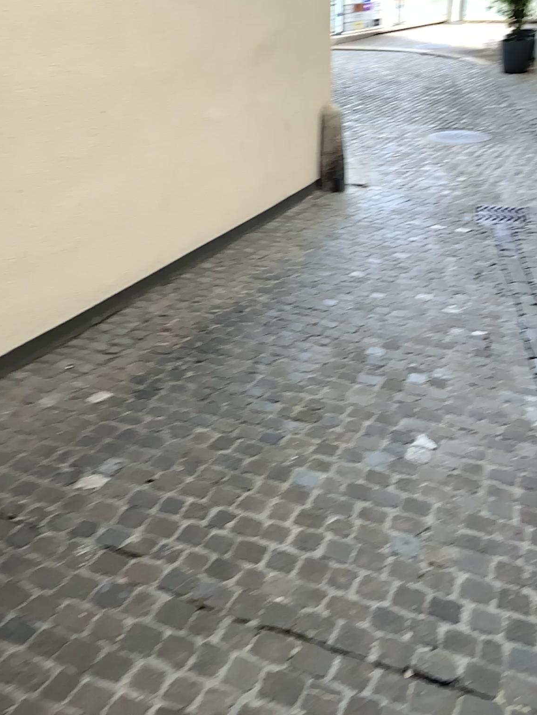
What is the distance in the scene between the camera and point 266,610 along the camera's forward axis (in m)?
2.03

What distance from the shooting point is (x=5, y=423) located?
2.91m

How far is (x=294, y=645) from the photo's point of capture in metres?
1.92

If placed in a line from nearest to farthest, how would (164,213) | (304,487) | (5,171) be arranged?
1. (304,487)
2. (5,171)
3. (164,213)

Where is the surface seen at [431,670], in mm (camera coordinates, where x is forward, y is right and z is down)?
(1849, 403, 773)

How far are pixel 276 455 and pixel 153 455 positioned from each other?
1.46ft

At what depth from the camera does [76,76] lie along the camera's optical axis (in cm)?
337

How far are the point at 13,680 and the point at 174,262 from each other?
3.11 meters

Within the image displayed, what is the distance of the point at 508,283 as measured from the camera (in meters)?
4.48

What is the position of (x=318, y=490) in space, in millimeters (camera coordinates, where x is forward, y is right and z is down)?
(2539, 171, 453)

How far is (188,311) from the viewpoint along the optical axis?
155 inches

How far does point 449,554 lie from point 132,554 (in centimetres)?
95

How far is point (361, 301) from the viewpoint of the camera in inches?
163

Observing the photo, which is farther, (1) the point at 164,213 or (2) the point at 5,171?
(1) the point at 164,213

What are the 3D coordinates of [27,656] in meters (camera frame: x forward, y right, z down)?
(1.90, -0.60, 0.75)

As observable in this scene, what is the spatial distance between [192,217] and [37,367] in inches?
65.1

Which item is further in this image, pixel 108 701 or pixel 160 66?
pixel 160 66

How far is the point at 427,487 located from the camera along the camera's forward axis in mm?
2564

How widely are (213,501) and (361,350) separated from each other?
4.46 ft

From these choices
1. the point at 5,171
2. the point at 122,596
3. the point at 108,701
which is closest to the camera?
the point at 108,701

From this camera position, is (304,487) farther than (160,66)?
No

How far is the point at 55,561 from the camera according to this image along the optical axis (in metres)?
2.21

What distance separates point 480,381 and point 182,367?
4.38 ft
